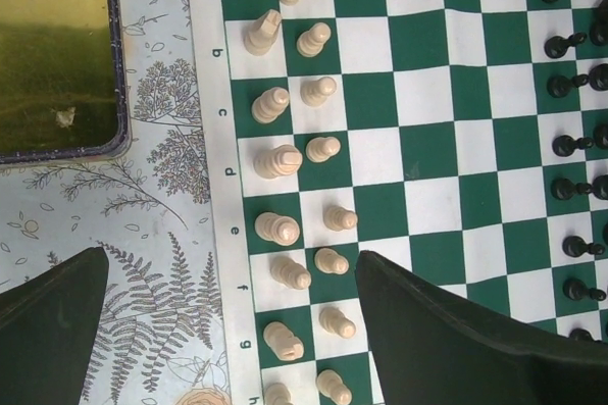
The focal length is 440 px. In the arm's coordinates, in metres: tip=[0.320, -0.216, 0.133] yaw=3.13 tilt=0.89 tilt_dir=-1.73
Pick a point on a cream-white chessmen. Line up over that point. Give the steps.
Cream-white chessmen: at (277, 396)
Going straight down, the gripper lands at: (199, 235)
Gap right in the image ≈ 0.049 m
Gap up in the image ≈ -0.102 m
Image right, in the arm's axes = (cos(yaw), sin(yaw)) = (cos(3.13), sin(3.13)) = (-1.000, 0.012)
Image up, in the arm's axes = (-sin(yaw), cos(yaw)) = (-0.012, -1.000)
Move = gap right * image right + gap up * image up = 0.049 * (-1.000, 0.012) + (-0.102) * (-0.012, -1.000) = (-0.048, 0.103) m
New position = tip + move = (0.320, -0.216) + (-0.048, 0.103) = (0.272, -0.113) m
Distance to move = sqrt((-0.048)^2 + 0.103^2) = 0.114 m
Lined up before the move (within 0.02 m)? 0.114 >= 0.02, so no
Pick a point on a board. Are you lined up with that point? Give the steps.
Board: at (443, 115)
Going straight down, the gripper lands at: (199, 235)
Gap right in the image ≈ 0.167 m
Gap up in the image ≈ 0.081 m
Image right, in the arm's axes = (cos(yaw), sin(yaw)) = (cos(3.13), sin(3.13)) = (-1.000, 0.012)
Image up, in the arm's axes = (-sin(yaw), cos(yaw)) = (-0.012, -1.000)
Move = gap right * image right + gap up * image up = 0.167 * (-1.000, 0.012) + 0.081 * (-0.012, -1.000) = (-0.168, -0.079) m
New position = tip + move = (0.320, -0.216) + (-0.168, -0.079) = (0.152, -0.295) m
Distance to move = sqrt((-0.168)^2 + (-0.079)^2) = 0.186 m
Lined up (within 0.02 m)? 0.186 >= 0.02, so no
